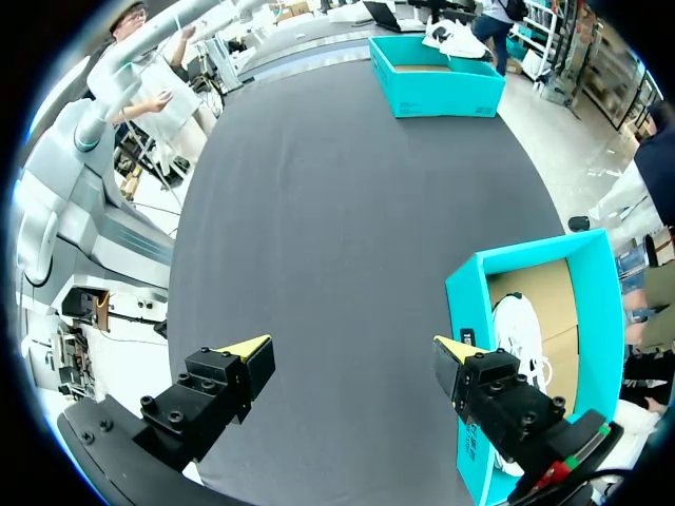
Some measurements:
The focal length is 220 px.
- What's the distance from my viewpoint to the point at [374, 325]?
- 34.5 centimetres
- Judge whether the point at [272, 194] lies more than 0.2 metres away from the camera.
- Yes
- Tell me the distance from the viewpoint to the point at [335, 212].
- 41.6 centimetres
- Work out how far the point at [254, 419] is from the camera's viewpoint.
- 31.8 centimetres
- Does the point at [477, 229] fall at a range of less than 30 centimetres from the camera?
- No
